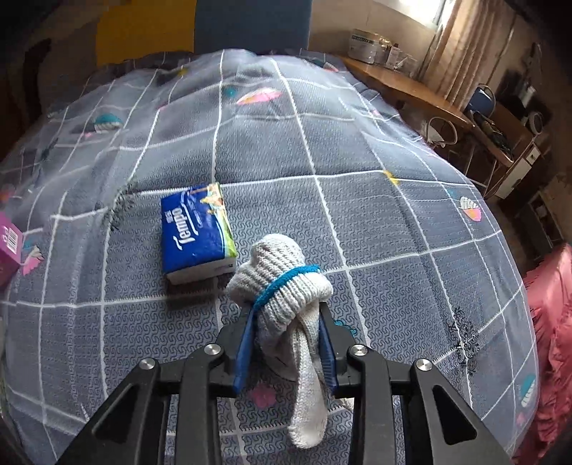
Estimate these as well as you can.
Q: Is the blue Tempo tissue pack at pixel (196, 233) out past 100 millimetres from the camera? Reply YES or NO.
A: YES
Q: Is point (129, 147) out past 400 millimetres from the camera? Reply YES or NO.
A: NO
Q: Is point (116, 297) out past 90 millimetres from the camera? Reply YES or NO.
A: YES
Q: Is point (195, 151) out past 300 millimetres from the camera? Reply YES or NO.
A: NO
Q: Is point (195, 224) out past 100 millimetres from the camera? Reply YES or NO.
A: YES
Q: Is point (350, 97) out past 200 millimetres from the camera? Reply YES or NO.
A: YES
